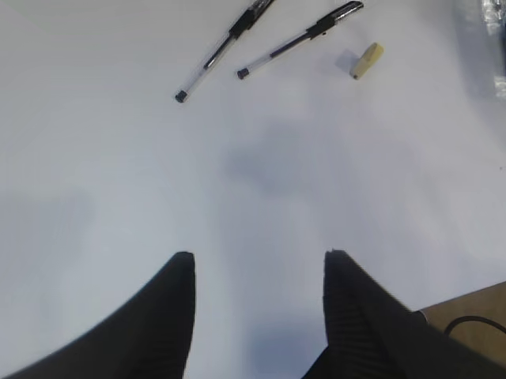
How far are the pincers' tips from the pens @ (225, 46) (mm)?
293 mm.
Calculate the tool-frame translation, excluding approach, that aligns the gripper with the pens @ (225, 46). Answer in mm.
Left 31 mm, up 55 mm.
